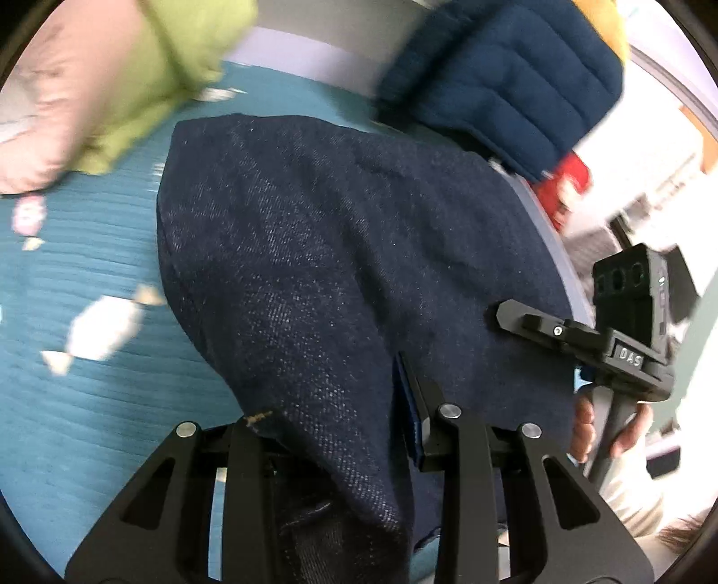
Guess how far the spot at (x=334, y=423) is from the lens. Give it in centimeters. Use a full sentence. Measured from the camera, the spot at (x=334, y=423) is 6.6 cm away.
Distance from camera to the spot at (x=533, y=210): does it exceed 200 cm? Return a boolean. false
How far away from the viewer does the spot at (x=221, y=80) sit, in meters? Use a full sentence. The z-distance from the camera to the spot at (x=221, y=80) is 0.477 m.
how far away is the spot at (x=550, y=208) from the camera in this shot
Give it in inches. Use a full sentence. The estimated depth of the spot at (x=550, y=208) from the camera is 39.4 in.
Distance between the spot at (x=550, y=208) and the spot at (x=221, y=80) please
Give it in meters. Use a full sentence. The estimated distance from the spot at (x=221, y=80) to the spot at (x=550, y=208) is 1.331 m.
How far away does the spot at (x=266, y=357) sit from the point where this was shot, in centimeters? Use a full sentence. The camera is separated from the spot at (x=266, y=357) by 7.0 cm.
